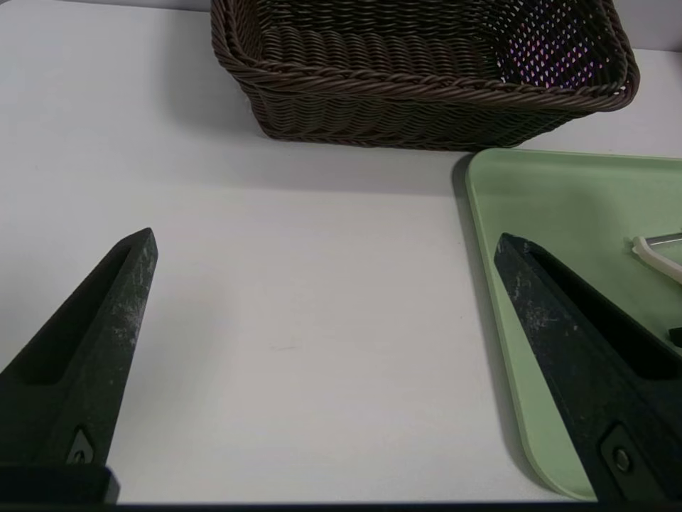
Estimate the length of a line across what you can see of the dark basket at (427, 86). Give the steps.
True span ≈ 27.9 cm
Edge pixels: (232, 75), (639, 75)
Span in the image = 639 − 232 = 407 px
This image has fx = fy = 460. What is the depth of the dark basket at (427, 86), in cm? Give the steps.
Depth = focal length × true span ÷ span in the image = 460 × 27.9 ÷ 407 = 31.5 cm
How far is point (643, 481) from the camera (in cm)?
7.3
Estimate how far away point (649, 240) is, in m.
0.37
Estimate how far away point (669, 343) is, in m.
0.33
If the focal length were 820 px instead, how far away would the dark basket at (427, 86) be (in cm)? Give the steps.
Depth = focal length × true span ÷ span in the image = 820 × 27.9 ÷ 407 = 56.2 cm
